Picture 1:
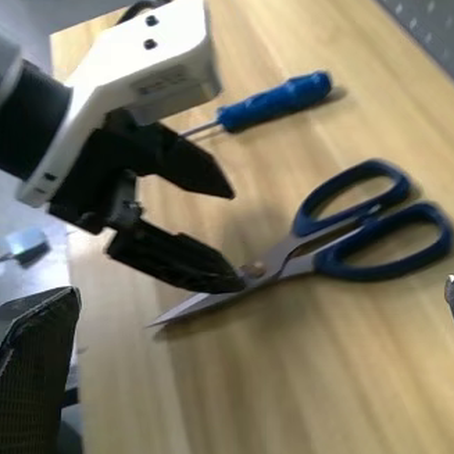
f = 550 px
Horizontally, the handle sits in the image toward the right.
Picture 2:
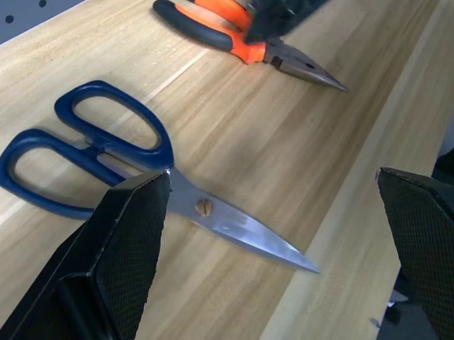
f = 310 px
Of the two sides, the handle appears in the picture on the left.
